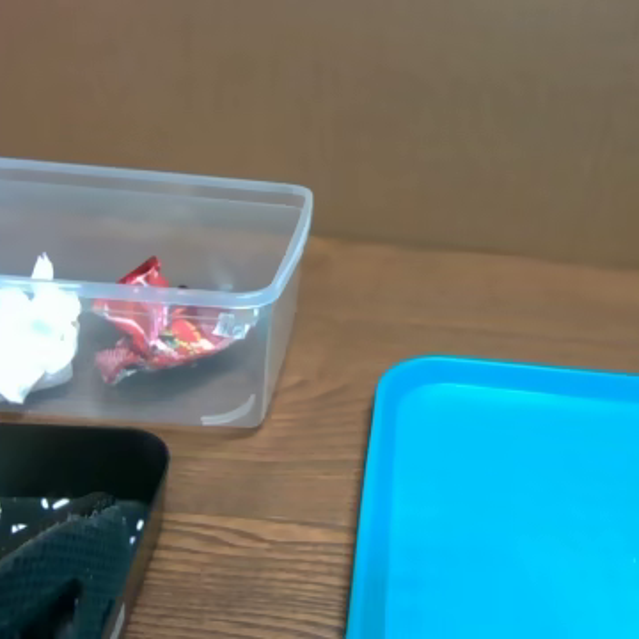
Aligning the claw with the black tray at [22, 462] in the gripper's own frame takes 7.3 inches left and 4.5 inches down.
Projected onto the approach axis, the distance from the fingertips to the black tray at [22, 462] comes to 5.9 inches.
